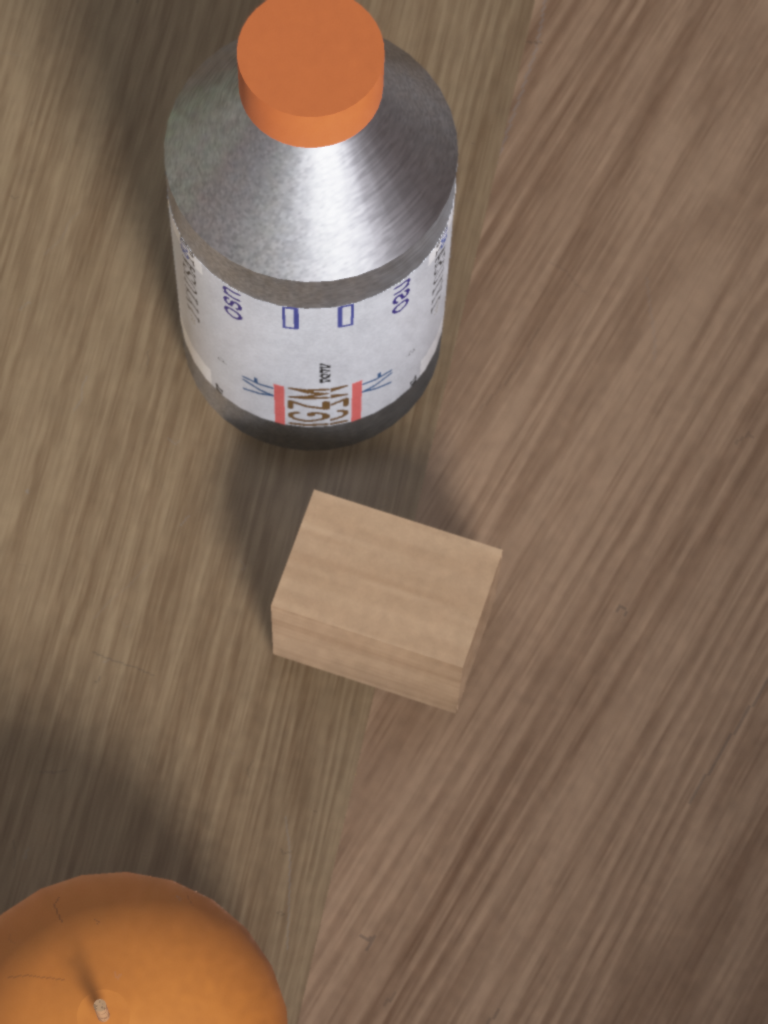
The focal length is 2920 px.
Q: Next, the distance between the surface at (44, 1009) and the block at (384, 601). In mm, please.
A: 125 millimeters
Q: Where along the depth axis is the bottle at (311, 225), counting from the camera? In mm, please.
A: 611 millimeters
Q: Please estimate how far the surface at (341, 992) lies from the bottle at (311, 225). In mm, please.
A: 175 millimeters
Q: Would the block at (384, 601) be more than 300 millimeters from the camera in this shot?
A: Yes
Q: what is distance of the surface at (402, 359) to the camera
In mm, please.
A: 676 millimeters
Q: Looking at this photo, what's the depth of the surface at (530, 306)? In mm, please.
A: 722 millimeters
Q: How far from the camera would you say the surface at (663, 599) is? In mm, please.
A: 694 millimeters
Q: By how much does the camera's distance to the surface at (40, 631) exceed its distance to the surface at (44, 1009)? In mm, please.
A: 100 millimeters
